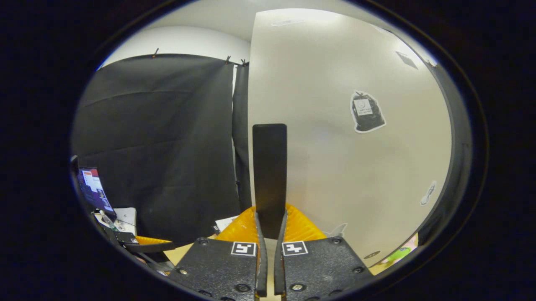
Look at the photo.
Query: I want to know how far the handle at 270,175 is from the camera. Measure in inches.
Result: It's roughly 4.3 in from the lens.
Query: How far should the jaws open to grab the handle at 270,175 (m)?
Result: I'd say 0.028 m.
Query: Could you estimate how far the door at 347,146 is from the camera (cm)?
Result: It's 11.6 cm away.
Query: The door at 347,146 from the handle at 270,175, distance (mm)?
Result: They're about 82 mm apart.
